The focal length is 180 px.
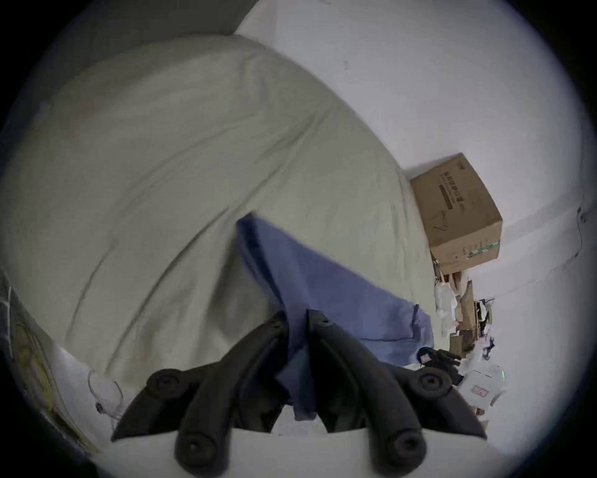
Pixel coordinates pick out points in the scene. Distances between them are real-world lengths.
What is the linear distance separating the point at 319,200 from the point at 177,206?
238 millimetres

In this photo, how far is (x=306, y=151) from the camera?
35.6cm

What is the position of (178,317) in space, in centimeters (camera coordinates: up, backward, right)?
(-7.0, -12.5, -10.9)

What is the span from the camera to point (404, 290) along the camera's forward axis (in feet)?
1.48

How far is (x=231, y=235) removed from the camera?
0.19 m

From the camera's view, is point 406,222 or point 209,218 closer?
point 209,218

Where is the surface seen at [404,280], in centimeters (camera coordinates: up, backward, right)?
(-12.5, -47.2, 32.6)

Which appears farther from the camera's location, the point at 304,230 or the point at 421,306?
the point at 421,306

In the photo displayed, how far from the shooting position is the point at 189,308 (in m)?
0.14

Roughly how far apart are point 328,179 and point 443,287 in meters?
0.97

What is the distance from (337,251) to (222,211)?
201 mm

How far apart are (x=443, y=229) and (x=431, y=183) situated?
1.279 feet

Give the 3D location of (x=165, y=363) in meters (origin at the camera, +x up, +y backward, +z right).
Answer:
(-0.110, -0.101, -0.118)

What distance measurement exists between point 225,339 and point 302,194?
9.60 inches

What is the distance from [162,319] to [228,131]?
27.3 centimetres

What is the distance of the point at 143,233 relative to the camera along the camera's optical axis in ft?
0.42

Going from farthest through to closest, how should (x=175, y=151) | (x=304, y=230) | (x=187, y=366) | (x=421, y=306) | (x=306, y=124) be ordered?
(x=421, y=306), (x=306, y=124), (x=304, y=230), (x=175, y=151), (x=187, y=366)

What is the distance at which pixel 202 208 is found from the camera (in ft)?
0.58

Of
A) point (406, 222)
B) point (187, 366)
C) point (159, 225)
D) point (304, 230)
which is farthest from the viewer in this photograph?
point (406, 222)

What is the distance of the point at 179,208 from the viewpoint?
160 mm

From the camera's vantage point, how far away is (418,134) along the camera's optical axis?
0.82 meters

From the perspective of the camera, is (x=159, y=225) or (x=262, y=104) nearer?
(x=159, y=225)

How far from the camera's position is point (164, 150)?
162mm
